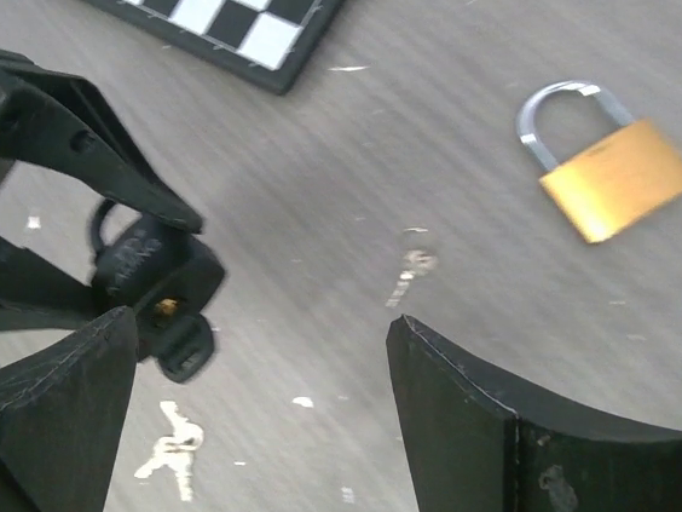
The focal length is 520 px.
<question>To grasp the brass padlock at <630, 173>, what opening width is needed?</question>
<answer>About 6.6 cm, judging by the image.</answer>
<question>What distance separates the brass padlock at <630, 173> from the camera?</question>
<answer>30.3 cm or so.</answer>
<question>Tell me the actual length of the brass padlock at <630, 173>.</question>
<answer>Roughly 10.0 cm.</answer>
